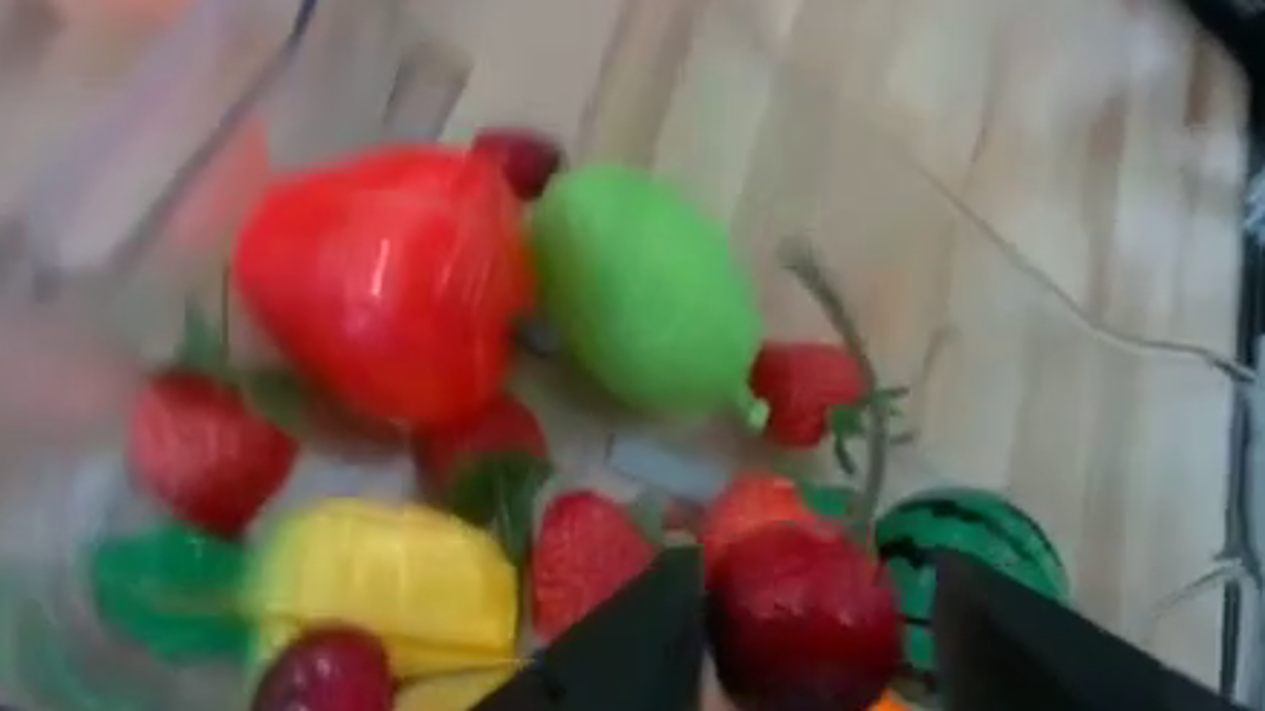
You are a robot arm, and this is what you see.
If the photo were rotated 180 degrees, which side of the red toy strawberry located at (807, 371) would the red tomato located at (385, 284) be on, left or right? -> right
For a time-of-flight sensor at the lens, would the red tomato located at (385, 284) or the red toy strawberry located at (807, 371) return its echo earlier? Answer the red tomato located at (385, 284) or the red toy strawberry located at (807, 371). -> the red tomato
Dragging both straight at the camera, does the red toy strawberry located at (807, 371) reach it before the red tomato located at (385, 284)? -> no
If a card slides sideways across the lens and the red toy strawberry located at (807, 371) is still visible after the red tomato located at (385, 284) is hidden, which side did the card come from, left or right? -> left
